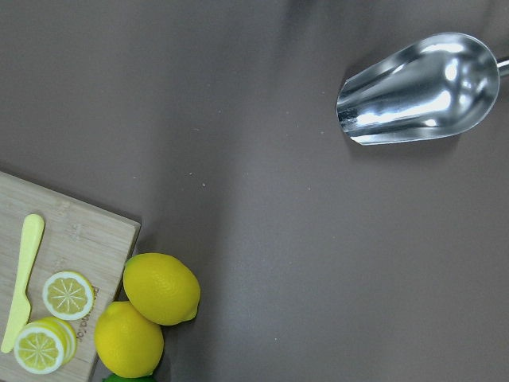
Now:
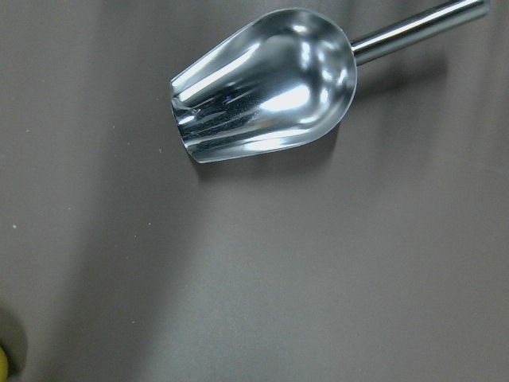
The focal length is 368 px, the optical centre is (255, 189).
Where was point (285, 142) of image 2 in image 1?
[426, 135]
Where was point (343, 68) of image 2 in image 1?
[484, 80]
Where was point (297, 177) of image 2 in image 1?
[427, 160]
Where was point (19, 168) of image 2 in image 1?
[211, 140]
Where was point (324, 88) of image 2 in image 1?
[463, 95]
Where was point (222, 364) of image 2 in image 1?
[354, 297]
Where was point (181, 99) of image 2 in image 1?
[348, 97]
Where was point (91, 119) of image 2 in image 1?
[270, 107]
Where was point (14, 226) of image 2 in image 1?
[204, 184]
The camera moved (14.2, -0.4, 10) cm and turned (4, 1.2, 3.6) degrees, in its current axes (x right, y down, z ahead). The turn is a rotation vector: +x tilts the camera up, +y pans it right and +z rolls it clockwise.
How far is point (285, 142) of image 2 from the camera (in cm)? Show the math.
Match in image 1: (426, 135)
Lens distortion: small
Corrected for the turn = (426, 135) rotated by (-4, -1.2, -3.6) degrees = (412, 151)
Parallax in x = 412 - 285 = 127 px
Pixels from centre = 412 - 255 = 157 px
Depth = (focal length * move right - pixels from centre * move ahead) / parallax = (368 * 14.2 - 157 * 10) / 127 = (5225.6 - 1570) / 127 = 3655.6 / 127 = 28.8 cm
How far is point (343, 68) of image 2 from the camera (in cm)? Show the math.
Match in image 1: (484, 80)
Lens distortion: small
Corrected for the turn = (484, 80) rotated by (-4, -1.2, -3.6) degrees = (463, 95)
Parallax in x = 463 - 343 = 120 px
Pixels from centre = 463 - 255 = 208 px
Depth = (focal length * move right - pixels from centre * move ahead) / parallax = (368 * 14.2 - 208 * 10) / 120 = (5225.6 - 2080) / 120 = 3145.6 / 120 = 26.2 cm
